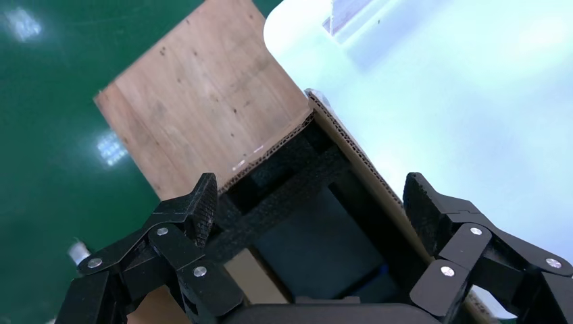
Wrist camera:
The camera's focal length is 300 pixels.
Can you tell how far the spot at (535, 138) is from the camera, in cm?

40.9 cm

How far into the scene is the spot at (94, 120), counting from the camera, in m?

0.427 m

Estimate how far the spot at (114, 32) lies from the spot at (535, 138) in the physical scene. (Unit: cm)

61.2 cm

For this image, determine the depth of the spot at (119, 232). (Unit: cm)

44.6 cm

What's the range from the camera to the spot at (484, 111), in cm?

40.5 cm

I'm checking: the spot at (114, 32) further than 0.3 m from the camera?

yes

